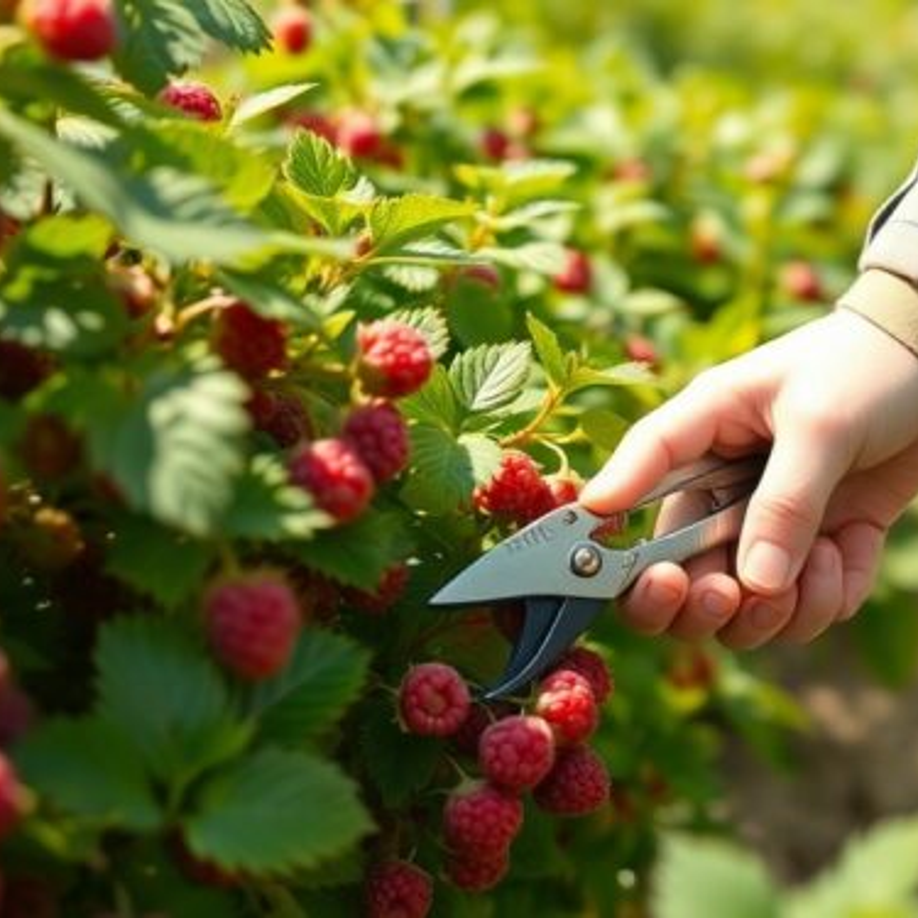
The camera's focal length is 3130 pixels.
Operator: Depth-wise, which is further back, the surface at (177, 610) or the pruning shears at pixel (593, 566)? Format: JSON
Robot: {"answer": "pruning shears at pixel (593, 566)"}
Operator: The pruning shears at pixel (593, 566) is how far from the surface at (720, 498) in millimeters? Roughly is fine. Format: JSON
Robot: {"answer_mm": 99}
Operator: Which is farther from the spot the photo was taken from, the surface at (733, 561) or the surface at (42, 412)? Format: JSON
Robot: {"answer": "surface at (733, 561)"}
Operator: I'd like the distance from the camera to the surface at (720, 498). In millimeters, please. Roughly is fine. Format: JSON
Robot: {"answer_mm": 1158}
